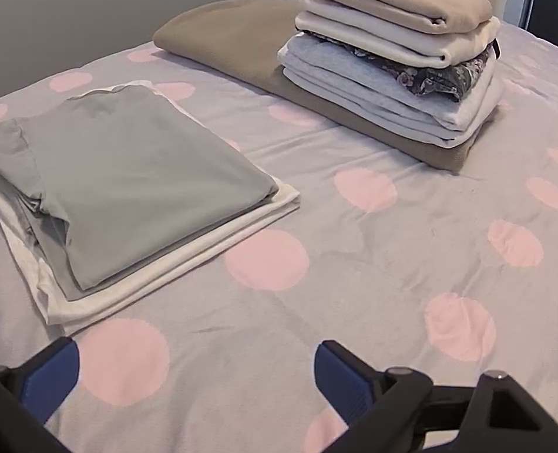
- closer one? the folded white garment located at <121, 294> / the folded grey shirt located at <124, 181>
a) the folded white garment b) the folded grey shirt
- a
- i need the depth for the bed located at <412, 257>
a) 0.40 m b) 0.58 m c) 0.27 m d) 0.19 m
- a
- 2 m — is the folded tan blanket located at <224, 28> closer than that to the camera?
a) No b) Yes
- b
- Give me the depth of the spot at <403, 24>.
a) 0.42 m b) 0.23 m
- a
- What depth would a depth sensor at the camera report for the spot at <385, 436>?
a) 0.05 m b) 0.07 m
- b
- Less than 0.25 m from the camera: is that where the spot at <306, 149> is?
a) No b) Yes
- a
